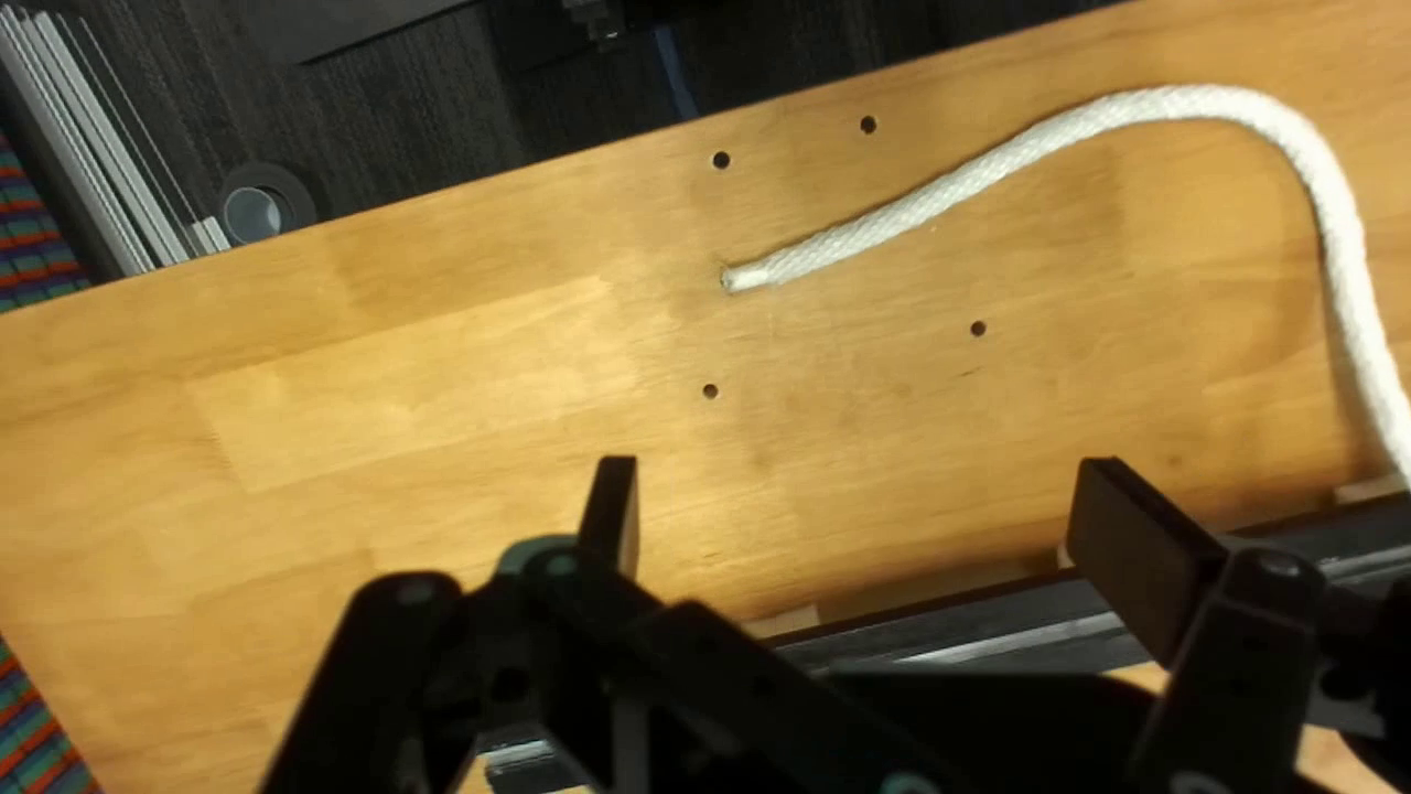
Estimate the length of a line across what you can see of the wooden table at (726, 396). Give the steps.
Real size ≈ 30.9 cm
Edges: (656, 132), (783, 611)
Apparent size = √((783 − 656)² + (611 − 132)²) = 496 px
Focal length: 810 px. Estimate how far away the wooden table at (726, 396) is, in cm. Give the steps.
Distance from the camera = focal length × real size / apparent size = 810 × 30.9 / 496 = 50.5 cm
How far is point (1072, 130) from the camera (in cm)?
42.3
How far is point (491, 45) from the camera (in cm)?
112.7
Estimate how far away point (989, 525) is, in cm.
50.9
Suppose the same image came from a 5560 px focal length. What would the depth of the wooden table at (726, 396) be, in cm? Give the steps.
Distance from the camera = focal length × real size / apparent size = 5560 × 30.9 / 496 = 346.4 cm
